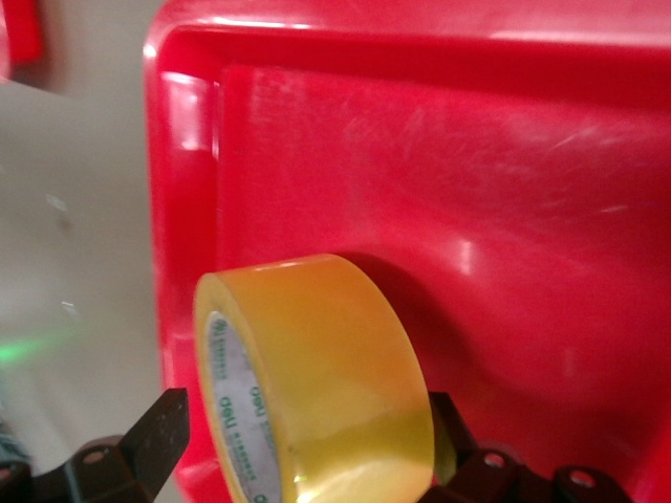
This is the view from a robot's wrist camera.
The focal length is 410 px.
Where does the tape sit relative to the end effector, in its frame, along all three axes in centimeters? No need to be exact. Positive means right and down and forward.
(0, -3, -5)
